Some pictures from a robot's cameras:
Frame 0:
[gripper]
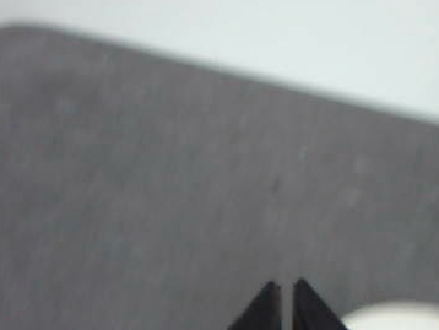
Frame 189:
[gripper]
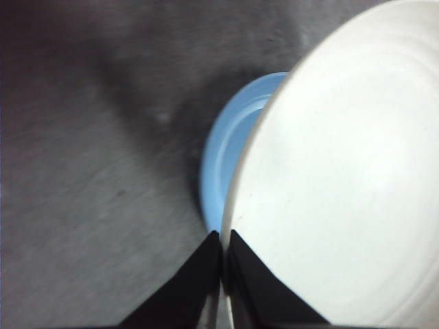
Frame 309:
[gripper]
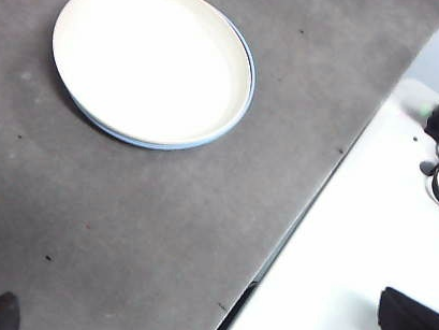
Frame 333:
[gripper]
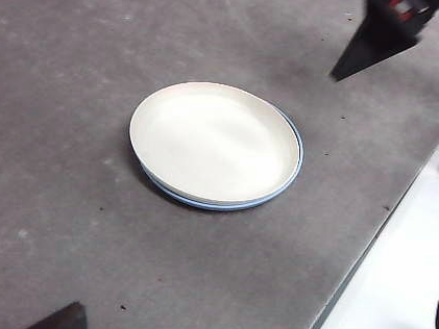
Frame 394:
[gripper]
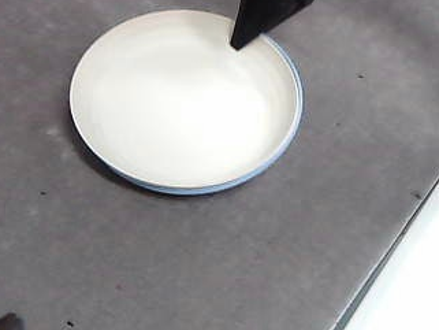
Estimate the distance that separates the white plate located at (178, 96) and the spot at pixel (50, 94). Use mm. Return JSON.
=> {"answer_mm": 121}
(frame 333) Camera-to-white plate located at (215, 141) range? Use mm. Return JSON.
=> {"answer_mm": 603}
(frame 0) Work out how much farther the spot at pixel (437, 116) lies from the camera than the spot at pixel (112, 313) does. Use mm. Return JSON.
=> {"answer_mm": 404}
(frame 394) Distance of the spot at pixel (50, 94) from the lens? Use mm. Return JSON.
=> {"answer_mm": 602}
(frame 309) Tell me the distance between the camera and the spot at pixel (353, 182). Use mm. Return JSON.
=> {"answer_mm": 524}
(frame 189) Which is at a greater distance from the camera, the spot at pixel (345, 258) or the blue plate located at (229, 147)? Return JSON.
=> {"answer": "blue plate located at (229, 147)"}
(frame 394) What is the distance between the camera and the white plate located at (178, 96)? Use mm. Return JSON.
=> {"answer_mm": 604}
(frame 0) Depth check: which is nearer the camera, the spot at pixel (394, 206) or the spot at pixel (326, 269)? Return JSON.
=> {"answer": "spot at pixel (326, 269)"}
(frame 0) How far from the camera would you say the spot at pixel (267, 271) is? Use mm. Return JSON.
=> {"answer_mm": 414}
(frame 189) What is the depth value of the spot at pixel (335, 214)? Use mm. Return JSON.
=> {"answer_mm": 160}
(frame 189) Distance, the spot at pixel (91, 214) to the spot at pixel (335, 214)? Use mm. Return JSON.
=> {"answer_mm": 173}
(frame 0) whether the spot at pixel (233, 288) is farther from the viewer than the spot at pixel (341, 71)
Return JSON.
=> {"answer": false}
